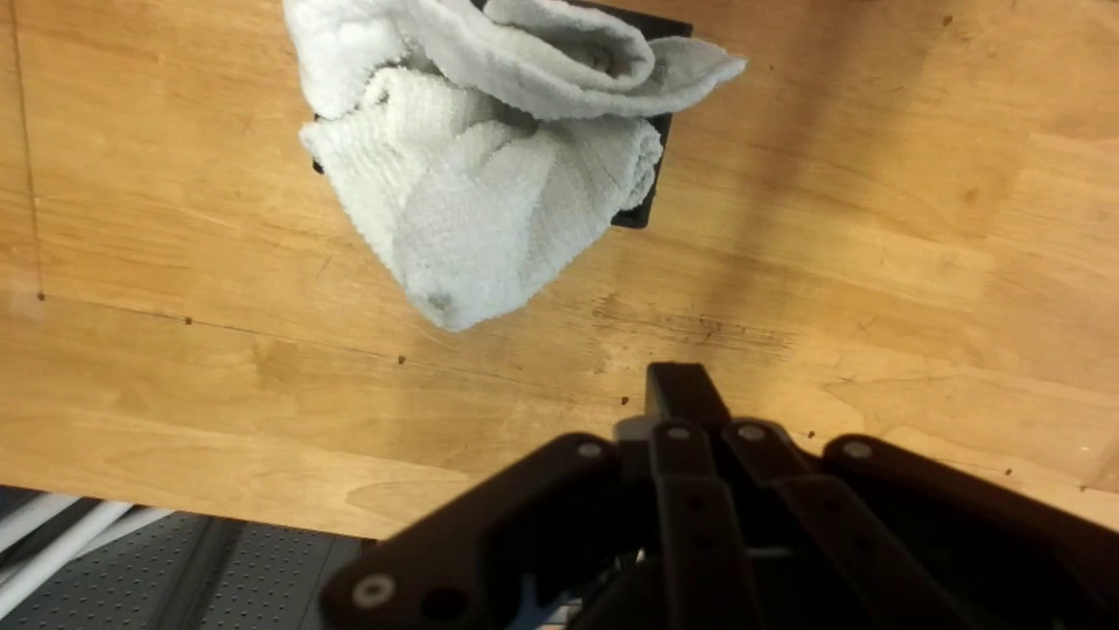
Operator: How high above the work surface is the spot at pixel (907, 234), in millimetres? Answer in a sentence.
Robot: Relative to the work surface, the height of the spot at pixel (907, 234) is 0 millimeters.
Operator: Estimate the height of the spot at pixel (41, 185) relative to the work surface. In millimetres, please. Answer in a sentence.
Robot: The spot at pixel (41, 185) is 0 millimeters above the work surface.
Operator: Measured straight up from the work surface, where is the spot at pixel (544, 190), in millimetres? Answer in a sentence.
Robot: Relative to the work surface, the height of the spot at pixel (544, 190) is 148 millimeters.
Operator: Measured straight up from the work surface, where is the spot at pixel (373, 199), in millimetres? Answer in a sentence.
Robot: The spot at pixel (373, 199) is 155 millimeters above the work surface.
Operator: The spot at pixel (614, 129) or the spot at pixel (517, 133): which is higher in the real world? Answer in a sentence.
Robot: The one that's higher is the spot at pixel (614, 129).
